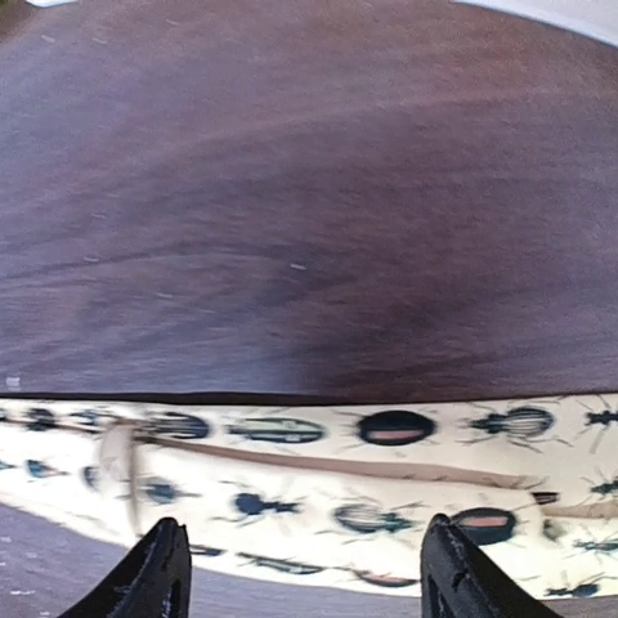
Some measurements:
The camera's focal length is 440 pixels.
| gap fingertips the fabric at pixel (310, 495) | 3.5cm |
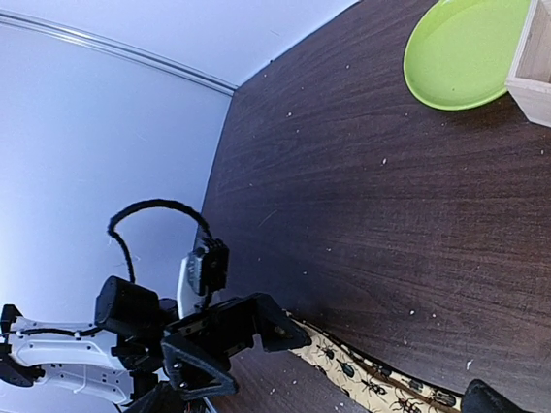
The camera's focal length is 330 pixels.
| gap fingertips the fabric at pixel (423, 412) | 16.5cm |
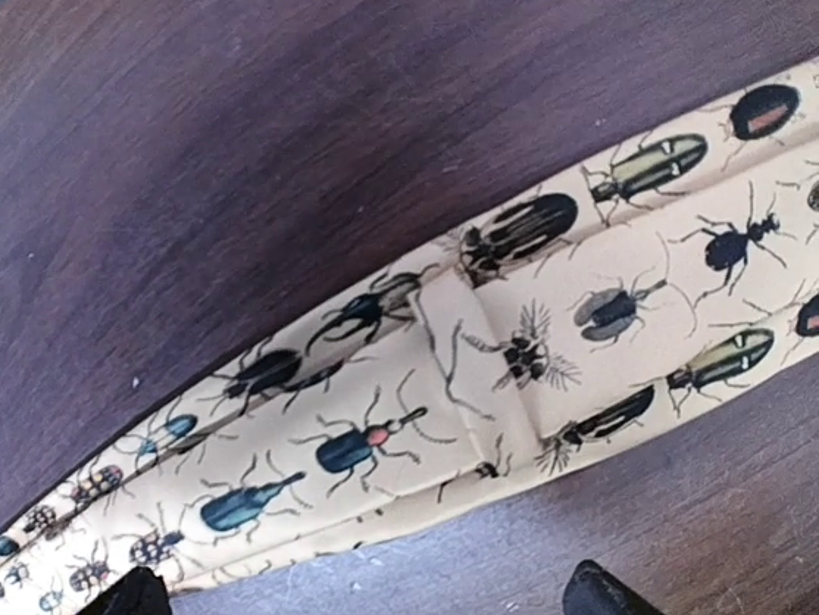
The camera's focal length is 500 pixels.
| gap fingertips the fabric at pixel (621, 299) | 8.3cm |
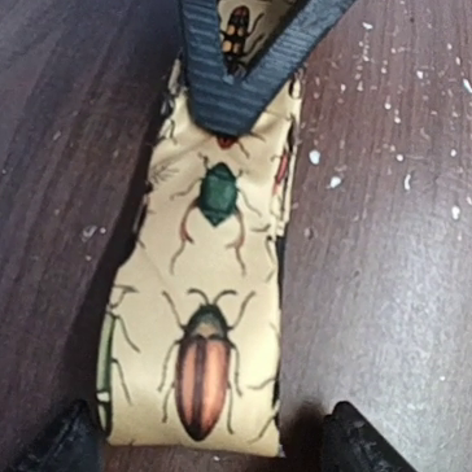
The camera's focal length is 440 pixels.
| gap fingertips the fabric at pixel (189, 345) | 2.9cm |
